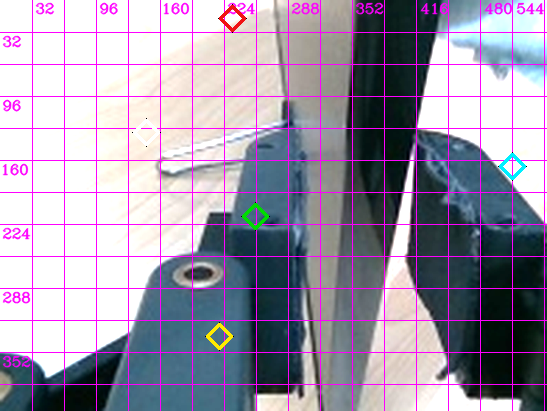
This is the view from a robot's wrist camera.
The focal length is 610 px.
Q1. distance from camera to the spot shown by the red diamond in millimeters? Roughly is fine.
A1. The spot shown by the red diamond has a depth from the camera of 408 mm.

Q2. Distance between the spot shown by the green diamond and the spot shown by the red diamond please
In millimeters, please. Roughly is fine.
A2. From the spot shown by the green diamond to the spot shown by the red diamond it is 352 mm.

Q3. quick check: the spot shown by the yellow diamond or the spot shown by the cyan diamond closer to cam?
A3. Comparing the spot shown by the yellow diamond with the spot shown by the cyan diamond, the nearer to the camera is the spot shown by the yellow diamond.

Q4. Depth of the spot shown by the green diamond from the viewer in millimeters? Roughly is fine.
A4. The camera depth at the spot shown by the green diamond is 82 mm.

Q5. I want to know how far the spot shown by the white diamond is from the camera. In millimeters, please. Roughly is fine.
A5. The spot shown by the white diamond appears at a camera distance of 329 mm.

